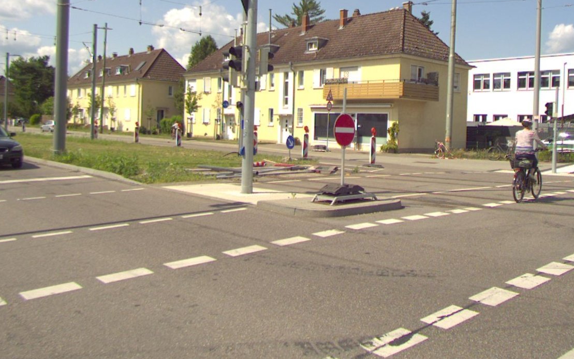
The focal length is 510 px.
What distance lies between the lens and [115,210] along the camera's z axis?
29.8 feet

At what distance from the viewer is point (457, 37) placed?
27904mm

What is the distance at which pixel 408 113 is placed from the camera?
33.6 m

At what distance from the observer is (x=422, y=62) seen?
112 feet

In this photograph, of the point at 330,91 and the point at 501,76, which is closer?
the point at 330,91

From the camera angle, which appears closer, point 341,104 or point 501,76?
point 341,104

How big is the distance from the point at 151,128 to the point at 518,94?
1739 inches

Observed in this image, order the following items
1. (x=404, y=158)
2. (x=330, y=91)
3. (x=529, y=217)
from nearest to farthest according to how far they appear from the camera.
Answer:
(x=529, y=217)
(x=404, y=158)
(x=330, y=91)

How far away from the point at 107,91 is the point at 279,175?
5729cm

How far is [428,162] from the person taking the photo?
24.6m

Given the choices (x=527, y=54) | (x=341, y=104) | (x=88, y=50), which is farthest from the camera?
(x=527, y=54)

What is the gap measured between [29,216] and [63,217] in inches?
27.2

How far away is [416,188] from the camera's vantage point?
1312 centimetres

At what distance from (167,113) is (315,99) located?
2970cm

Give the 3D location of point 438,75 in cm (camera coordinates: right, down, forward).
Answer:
(1023, -671, 3395)

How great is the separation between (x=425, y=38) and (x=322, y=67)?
7.75m

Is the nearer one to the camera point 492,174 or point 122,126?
point 492,174

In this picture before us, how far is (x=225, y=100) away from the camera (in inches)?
1876

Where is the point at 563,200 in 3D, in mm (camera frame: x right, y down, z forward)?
(6006, 448, 11069)

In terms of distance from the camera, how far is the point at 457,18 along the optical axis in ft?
91.4

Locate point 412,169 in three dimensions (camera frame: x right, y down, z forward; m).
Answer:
(4.91, -0.40, 19.96)

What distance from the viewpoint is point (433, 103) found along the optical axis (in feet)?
117

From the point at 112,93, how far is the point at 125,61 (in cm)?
540
